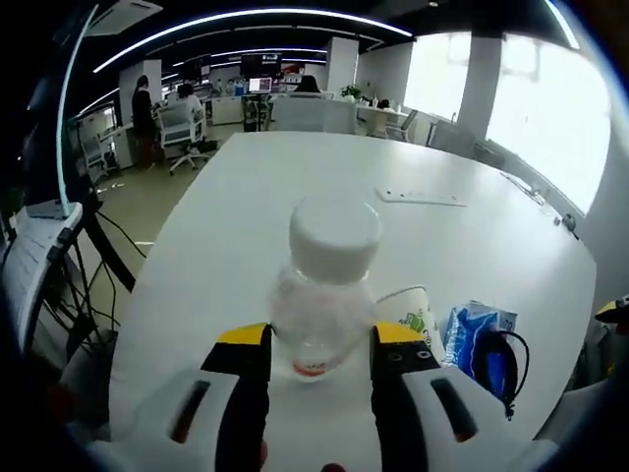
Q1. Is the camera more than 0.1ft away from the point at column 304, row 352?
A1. Yes.

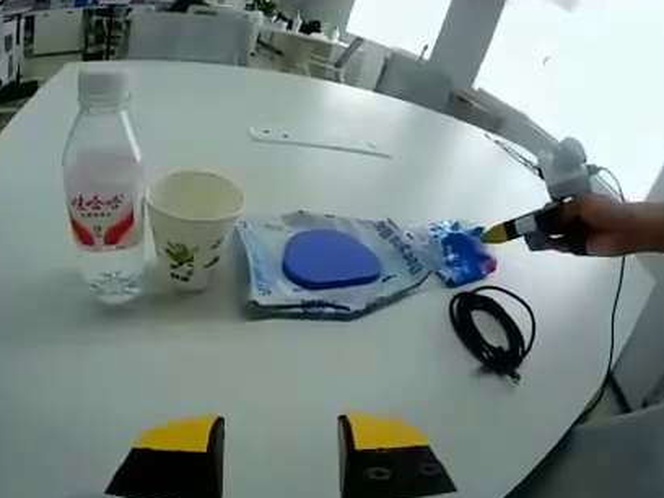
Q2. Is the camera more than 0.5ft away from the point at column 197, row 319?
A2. Yes.

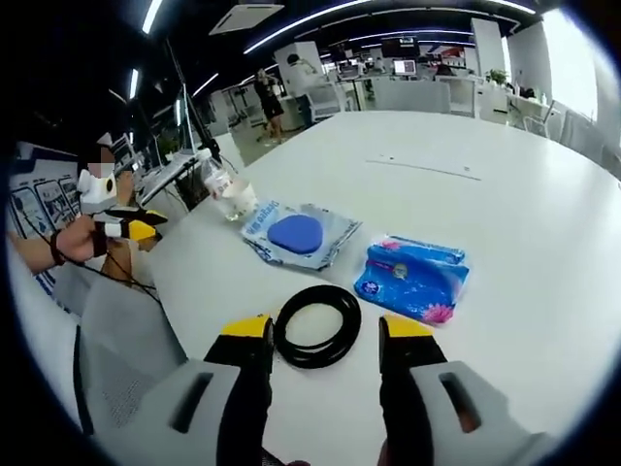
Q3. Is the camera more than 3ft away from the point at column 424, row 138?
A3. No.

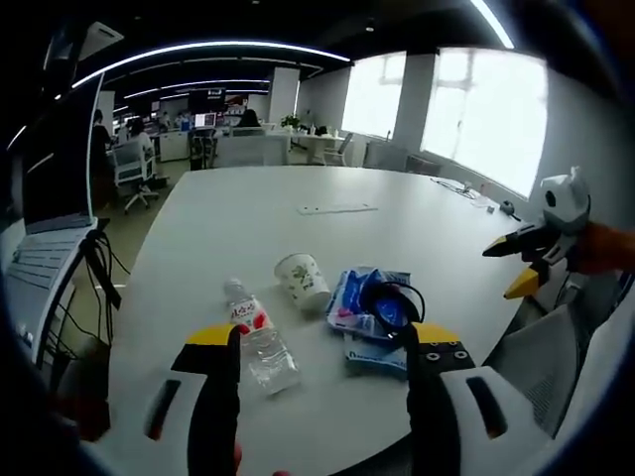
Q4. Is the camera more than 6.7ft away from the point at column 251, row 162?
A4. No.

